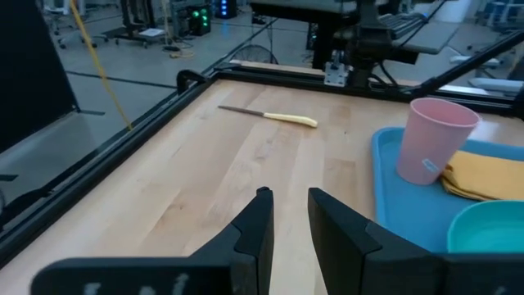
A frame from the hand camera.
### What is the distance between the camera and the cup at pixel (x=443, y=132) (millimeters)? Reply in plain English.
Along the camera's viewing axis, the cup at pixel (x=443, y=132) is 326mm out.

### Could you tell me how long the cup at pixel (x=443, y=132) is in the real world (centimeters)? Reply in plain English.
The longest visible dimension of the cup at pixel (x=443, y=132) is 11.9cm.

